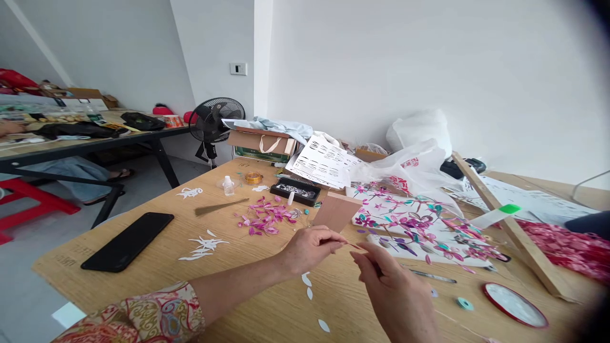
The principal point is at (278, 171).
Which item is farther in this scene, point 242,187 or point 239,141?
point 239,141

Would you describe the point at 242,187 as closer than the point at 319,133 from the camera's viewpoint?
Yes

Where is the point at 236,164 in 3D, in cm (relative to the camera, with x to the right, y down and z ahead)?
(-20.3, -4.2, 72.3)

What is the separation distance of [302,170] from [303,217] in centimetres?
23.0

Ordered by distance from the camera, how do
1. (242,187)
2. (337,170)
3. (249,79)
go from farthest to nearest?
(249,79), (337,170), (242,187)

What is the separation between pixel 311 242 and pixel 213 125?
0.982 meters

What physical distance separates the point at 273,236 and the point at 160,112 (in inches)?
68.49

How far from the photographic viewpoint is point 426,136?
2.589ft

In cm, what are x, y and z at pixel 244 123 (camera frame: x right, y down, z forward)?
(-13.8, -25.5, 61.0)

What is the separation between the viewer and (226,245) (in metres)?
0.346

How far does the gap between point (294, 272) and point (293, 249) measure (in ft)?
0.112

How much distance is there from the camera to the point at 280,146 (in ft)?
2.109

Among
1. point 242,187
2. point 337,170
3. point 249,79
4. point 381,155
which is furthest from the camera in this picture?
point 249,79

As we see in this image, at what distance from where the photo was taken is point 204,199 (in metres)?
0.484

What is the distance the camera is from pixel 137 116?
3.495ft

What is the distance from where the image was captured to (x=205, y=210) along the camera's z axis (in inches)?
17.34

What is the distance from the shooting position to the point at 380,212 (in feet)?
1.528

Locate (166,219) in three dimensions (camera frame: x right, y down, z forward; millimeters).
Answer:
(-296, 171, 394)

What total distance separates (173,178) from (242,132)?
1.103m

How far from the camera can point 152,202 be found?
0.455 metres

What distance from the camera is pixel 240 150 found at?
78.4 cm

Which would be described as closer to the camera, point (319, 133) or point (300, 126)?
point (300, 126)

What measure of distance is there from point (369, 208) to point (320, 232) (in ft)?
1.105
